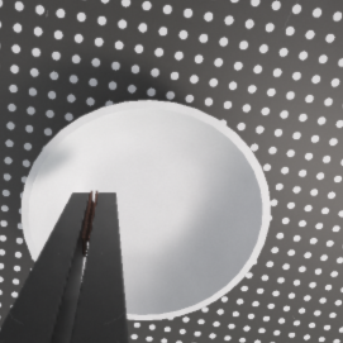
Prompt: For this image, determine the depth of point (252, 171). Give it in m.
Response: 0.149 m.

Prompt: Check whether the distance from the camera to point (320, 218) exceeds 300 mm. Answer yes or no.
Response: No.

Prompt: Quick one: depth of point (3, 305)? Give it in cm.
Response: 19.2 cm.

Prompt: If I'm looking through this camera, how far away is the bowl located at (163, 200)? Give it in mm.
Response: 174 mm.

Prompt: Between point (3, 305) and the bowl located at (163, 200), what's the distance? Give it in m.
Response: 0.107 m.

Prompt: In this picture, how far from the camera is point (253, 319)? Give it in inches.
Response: 8.4 in.

